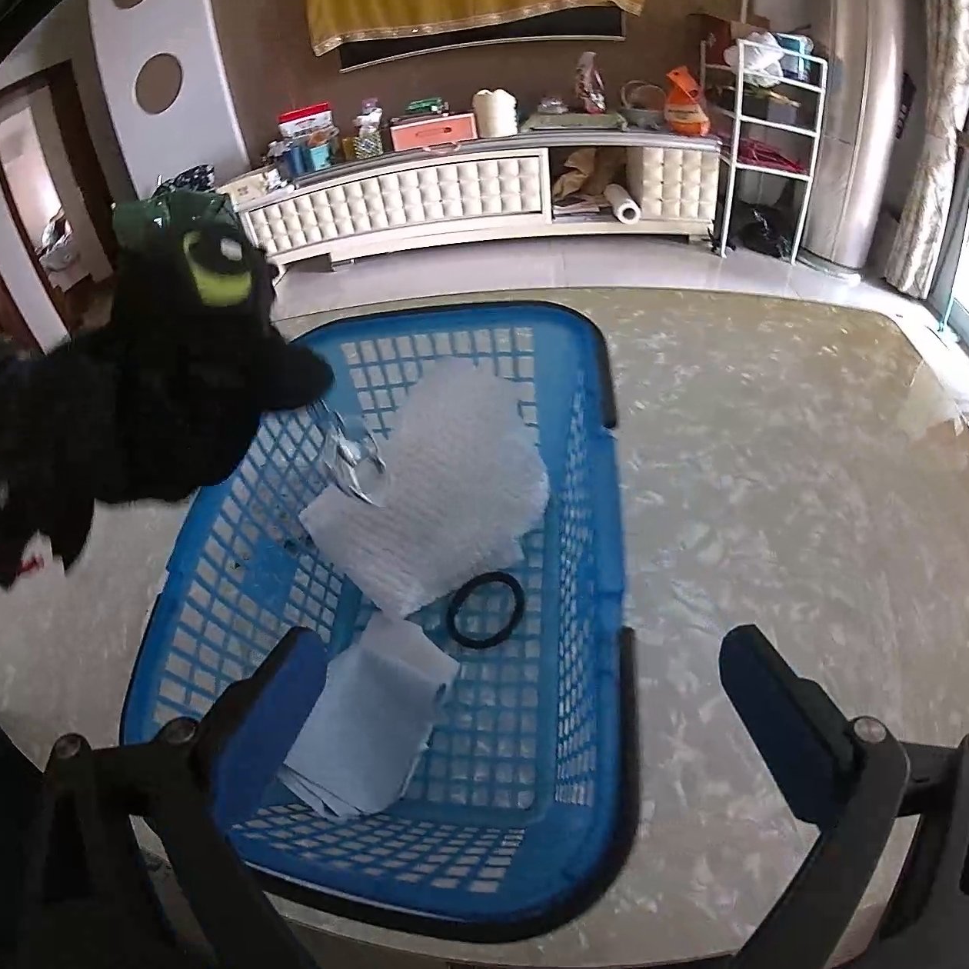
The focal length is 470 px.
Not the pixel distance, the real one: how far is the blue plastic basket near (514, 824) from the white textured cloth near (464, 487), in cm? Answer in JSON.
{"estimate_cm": 17.7}
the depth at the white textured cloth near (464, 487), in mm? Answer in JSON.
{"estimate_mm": 237}
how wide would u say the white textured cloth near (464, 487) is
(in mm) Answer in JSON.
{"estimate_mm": 126}
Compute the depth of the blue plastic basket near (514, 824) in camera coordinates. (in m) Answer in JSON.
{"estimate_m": 0.196}
